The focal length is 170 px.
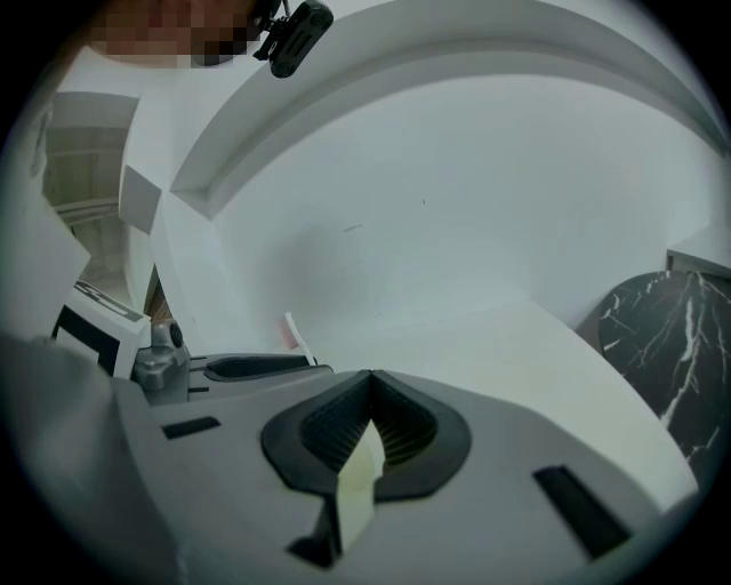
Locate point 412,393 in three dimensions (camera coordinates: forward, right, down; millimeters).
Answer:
(75, 21, 51)

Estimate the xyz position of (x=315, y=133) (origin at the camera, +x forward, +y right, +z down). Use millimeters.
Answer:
(344, -137, -404)

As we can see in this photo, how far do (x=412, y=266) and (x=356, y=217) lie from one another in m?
0.176

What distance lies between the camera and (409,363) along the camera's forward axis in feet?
1.028

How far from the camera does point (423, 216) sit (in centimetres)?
35.1

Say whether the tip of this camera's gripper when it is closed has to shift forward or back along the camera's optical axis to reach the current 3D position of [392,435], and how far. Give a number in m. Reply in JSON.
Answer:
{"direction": "back", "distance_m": 0.026}

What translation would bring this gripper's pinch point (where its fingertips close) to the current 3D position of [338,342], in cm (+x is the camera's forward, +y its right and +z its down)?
(38.6, -8.2, 10.2)

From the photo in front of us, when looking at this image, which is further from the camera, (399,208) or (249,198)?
(249,198)

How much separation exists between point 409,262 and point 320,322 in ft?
1.055

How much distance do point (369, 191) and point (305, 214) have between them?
7.15 inches

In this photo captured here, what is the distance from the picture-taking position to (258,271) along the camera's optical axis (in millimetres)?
533

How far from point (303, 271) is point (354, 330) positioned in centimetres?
22.7

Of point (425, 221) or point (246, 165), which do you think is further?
point (246, 165)

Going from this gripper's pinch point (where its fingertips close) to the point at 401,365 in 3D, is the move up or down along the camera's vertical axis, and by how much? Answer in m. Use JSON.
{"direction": "down", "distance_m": 0.094}

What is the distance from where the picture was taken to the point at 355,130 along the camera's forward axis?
1.056 feet

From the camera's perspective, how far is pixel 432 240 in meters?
0.361

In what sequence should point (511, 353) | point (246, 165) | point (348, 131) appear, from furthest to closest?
point (246, 165) > point (348, 131) > point (511, 353)

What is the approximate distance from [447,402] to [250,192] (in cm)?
67.2

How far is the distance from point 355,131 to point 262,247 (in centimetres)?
42.9

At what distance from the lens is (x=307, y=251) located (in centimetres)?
45.6

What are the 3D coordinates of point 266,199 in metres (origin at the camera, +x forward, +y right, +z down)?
(0.440, -0.307, -0.272)

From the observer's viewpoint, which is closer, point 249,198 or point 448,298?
point 448,298

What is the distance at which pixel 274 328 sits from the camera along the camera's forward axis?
593 mm

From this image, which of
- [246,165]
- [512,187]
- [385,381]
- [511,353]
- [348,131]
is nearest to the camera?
[385,381]

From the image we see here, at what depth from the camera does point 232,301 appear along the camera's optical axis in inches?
23.48

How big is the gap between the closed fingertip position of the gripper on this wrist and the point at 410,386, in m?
0.038

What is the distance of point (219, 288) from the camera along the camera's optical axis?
0.557 meters
